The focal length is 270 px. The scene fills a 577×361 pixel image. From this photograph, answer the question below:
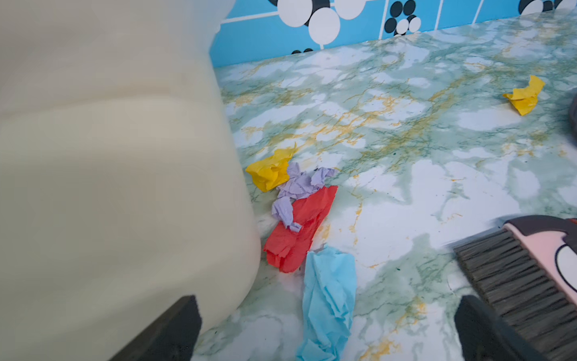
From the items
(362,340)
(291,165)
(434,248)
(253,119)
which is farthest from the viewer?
(253,119)

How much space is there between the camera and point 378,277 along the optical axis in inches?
8.43

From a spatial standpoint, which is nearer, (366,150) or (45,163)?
(45,163)

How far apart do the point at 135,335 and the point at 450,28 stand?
60.1 cm

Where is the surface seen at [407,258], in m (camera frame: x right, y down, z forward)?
(0.100, 0.060, 0.219)

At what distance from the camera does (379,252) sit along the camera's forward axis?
0.23 metres

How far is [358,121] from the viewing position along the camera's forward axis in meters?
0.33

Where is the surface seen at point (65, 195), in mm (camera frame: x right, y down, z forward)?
(-61, 3, 86)

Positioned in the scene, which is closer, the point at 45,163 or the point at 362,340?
the point at 45,163

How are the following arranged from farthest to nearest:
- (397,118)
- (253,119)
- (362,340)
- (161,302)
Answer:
(253,119) > (397,118) > (362,340) > (161,302)

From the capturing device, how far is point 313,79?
399 millimetres

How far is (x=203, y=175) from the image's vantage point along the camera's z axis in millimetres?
119

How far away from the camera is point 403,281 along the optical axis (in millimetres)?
209

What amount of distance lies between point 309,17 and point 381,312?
0.40 metres

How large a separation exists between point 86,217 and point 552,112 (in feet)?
1.49

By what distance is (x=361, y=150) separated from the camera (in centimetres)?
29.8

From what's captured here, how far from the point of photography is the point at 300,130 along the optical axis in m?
0.33

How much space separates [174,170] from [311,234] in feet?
0.51

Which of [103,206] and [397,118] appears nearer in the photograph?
[103,206]

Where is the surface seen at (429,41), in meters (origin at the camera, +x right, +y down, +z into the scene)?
(0.254, -0.233, 0.437)

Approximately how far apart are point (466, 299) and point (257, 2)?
434 millimetres

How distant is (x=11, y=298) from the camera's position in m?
0.10

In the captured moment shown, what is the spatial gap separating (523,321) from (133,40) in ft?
0.83
